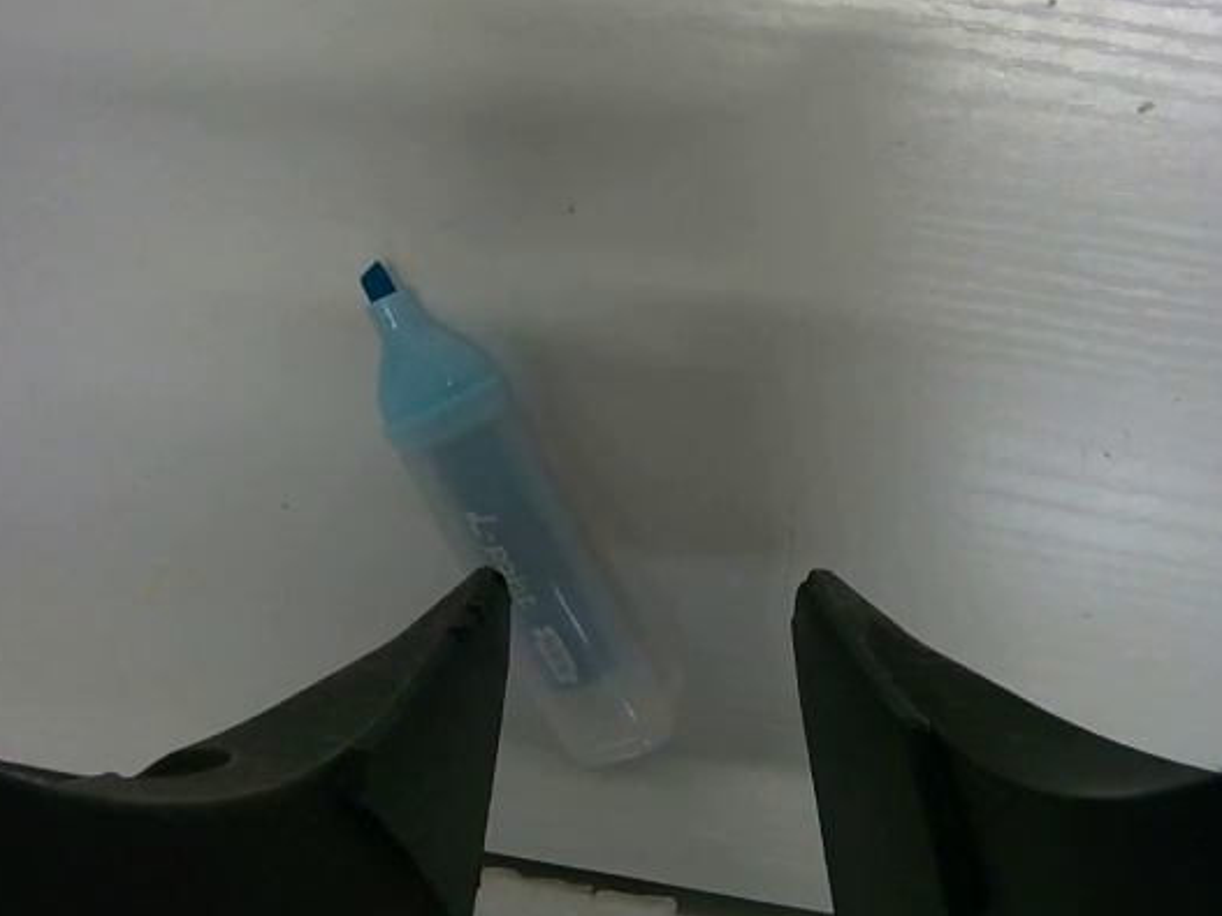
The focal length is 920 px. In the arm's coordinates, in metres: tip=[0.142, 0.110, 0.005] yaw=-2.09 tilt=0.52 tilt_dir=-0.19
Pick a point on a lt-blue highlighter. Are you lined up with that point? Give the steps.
Lt-blue highlighter: pixel (453, 425)
Going straight down, the gripper lands at: (671, 536)
Offset right in the picture ≈ -0.038 m
Offset up in the picture ≈ 0.022 m
Picture right, in the arm's axes = (cos(yaw), sin(yaw)) = (cos(-2.09), sin(-2.09)) = (-0.496, -0.868)
Picture up, in the arm's axes = (-sin(yaw), cos(yaw)) = (0.868, -0.496)
Move = offset right · picture right + offset up · picture up = -0.038 · (-0.496, -0.868) + 0.022 · (0.868, -0.496) = (0.038, 0.022) m
Goal = tip + move = (0.142, 0.110) + (0.038, 0.022) = (0.180, 0.132) m
Distance to move = √(0.038² + 0.022²) = 0.044 m
Lined up (within 0.02 m)? 0.044 ≥ 0.02, so no
